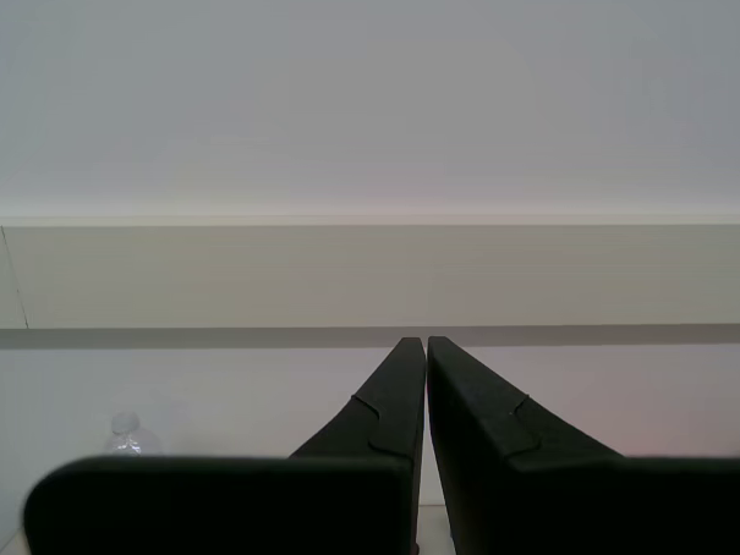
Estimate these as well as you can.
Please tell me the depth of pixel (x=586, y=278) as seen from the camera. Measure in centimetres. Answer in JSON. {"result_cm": 56.1}
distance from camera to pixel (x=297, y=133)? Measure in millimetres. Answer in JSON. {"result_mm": 521}
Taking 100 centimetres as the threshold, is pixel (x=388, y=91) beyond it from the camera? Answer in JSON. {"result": false}
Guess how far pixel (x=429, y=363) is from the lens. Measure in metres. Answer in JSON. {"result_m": 0.091}
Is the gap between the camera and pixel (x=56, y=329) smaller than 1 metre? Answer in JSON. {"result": true}
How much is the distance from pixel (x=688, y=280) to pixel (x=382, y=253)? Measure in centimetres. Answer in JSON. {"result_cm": 36.9}
